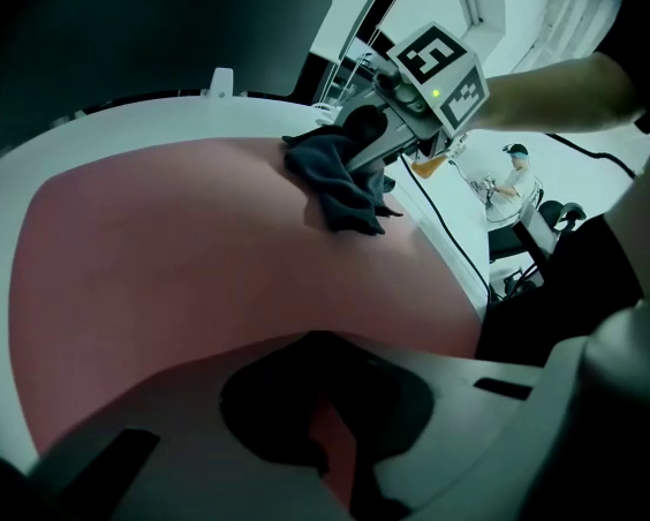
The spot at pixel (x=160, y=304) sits 71 millimeters from the camera.
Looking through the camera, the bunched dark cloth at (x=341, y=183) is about 159 millimeters away.
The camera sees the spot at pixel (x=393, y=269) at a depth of 169 millimeters.
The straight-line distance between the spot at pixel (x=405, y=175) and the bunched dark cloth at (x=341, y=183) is 282 millimeters.
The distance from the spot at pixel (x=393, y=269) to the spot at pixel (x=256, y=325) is 135 millimeters.
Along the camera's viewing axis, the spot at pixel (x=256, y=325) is 92 millimeters out.
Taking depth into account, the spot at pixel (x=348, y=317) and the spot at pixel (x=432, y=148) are 196 millimeters apart.
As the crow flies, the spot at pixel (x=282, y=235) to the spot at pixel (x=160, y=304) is 92 millimeters.
